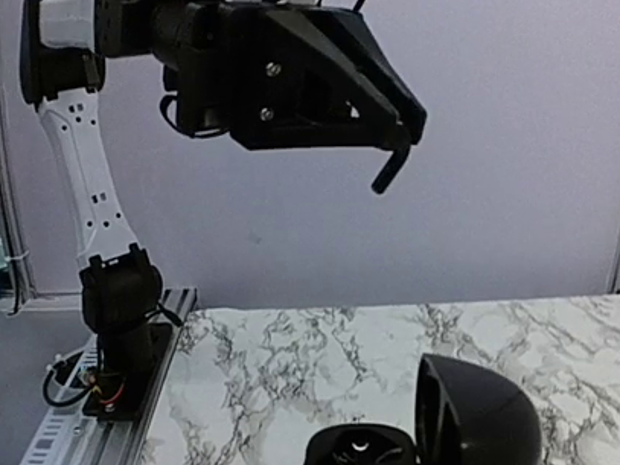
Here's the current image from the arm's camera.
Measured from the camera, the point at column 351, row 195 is 76.8 cm away.
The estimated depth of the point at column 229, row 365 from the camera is 61.4 cm.
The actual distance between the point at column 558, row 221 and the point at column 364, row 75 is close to 68.4 cm.
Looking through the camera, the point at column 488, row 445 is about 6.1 cm away.
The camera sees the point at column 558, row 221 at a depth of 79.1 cm.
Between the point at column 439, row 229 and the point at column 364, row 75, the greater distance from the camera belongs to the point at column 439, row 229.
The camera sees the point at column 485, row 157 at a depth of 75.4 cm.
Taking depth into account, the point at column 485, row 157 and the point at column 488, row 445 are 74.6 cm apart.
